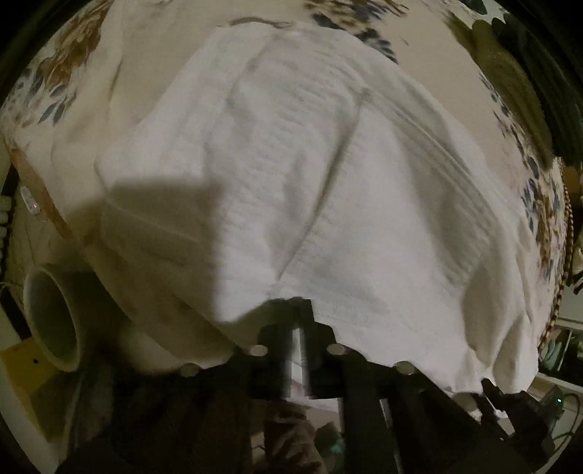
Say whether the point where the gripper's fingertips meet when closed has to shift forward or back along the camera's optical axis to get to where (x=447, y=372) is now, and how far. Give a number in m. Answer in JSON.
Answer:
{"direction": "forward", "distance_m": 0.024}

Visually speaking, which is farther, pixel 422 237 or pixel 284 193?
pixel 422 237

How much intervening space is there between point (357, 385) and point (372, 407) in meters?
0.010

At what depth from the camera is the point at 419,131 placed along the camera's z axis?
12.3 cm

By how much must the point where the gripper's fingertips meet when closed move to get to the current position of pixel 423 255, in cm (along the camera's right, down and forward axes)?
(9.1, -2.8, 0.5)

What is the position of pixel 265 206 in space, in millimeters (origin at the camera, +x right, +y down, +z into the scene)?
(-14, -20, 110)

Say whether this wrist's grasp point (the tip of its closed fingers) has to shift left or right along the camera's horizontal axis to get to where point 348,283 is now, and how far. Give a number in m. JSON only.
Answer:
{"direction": "right", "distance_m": 0.031}

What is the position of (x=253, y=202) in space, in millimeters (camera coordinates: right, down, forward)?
(-20, -22, 109)

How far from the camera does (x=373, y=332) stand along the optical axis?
0.439ft

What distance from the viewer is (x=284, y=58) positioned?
0.109 meters

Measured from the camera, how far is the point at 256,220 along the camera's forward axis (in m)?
0.111

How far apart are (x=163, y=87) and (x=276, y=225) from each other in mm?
119

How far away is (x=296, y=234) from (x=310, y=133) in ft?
0.190

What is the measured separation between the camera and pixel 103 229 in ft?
0.309

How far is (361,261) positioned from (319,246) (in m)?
0.027

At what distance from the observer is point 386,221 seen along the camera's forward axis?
0.126m

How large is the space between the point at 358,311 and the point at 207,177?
116mm

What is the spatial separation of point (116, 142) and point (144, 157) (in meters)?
0.028

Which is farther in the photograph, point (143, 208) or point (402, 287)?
point (402, 287)

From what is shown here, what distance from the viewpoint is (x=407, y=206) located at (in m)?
0.129

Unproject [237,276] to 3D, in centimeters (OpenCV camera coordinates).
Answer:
(-2.9, 1.5, 11.2)

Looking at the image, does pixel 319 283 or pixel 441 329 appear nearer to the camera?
pixel 319 283

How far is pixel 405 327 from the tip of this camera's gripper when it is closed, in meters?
0.084

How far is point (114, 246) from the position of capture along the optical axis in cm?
10.1

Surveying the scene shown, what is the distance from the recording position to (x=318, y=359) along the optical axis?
0.075 metres
